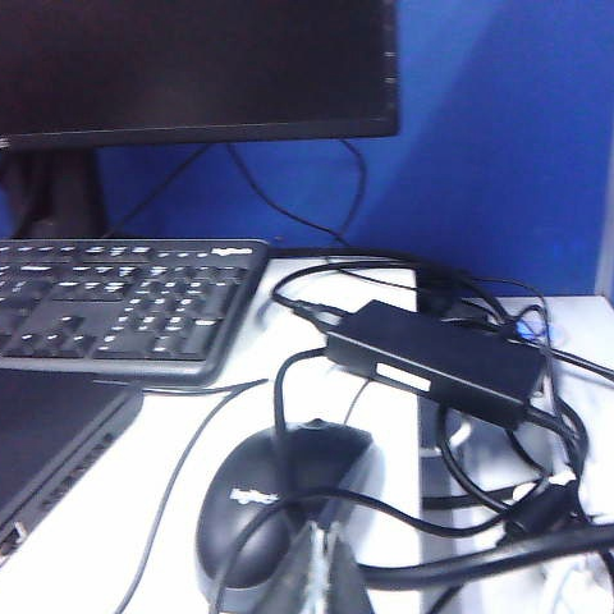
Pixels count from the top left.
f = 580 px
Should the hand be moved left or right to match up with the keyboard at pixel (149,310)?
Left for the keyboard at pixel (149,310).
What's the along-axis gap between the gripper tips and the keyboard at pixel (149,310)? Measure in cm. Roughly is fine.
28 cm.
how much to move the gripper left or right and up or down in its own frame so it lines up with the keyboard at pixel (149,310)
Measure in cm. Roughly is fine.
The alignment correction needed for the keyboard at pixel (149,310) in gripper coordinates is 16 cm left and 13 cm down.
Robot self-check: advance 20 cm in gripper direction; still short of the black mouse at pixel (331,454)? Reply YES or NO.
NO.
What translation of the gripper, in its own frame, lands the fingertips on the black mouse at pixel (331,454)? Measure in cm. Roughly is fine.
Shift 1 cm left, 11 cm down and 12 cm forward.
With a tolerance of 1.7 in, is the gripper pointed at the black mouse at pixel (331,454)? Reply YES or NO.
NO.
